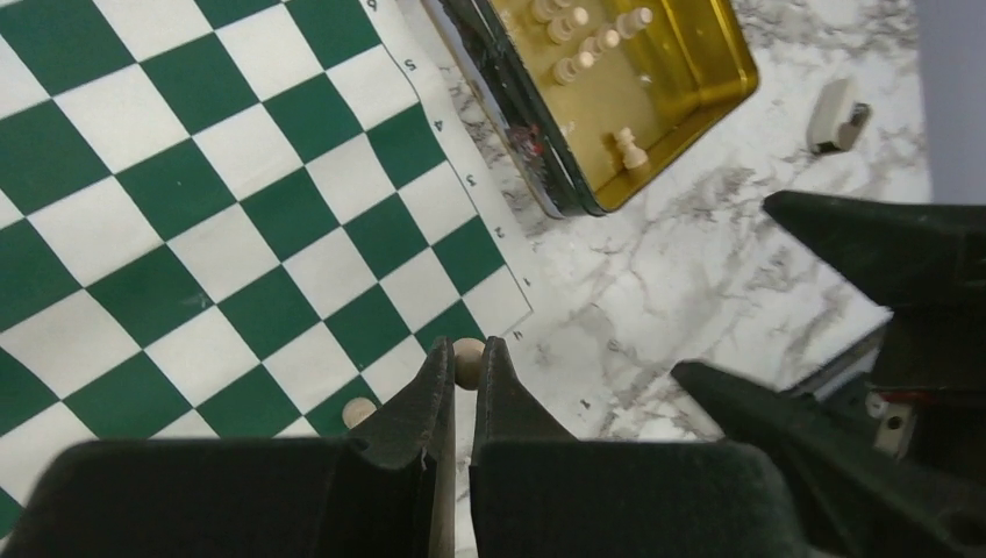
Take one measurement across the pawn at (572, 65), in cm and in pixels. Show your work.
Real size ≈ 2.5 cm
Edges: (556, 79), (587, 52)
Apparent size = √((587 − 556)² + (79 − 52)²) = 41 px
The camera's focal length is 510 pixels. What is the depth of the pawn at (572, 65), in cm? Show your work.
Depth = focal length × real size / apparent size = 510 × 2.5 / 41 = 31.1 cm
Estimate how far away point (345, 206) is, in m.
0.274
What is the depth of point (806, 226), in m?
0.199
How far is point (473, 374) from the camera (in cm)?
11.1
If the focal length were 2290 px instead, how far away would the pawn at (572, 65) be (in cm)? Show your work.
Depth = focal length × real size / apparent size = 2290 × 2.5 / 41 = 139.6 cm
